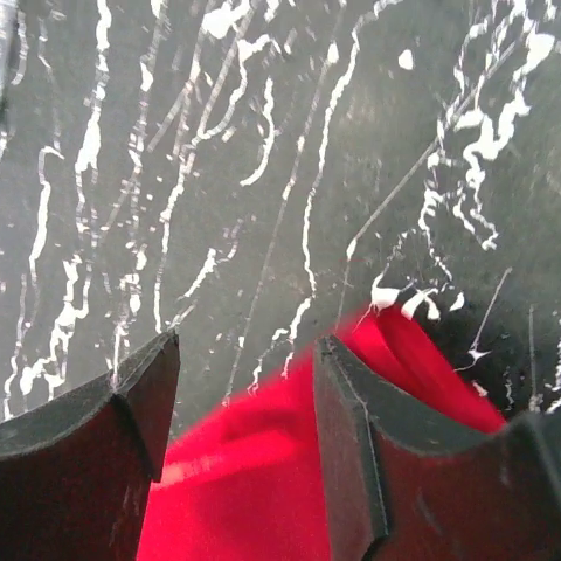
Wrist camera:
Prompt: Report fingertip-to-red cloth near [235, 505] range. Use millimeters. Answer in JSON.
Response: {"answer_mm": 83}

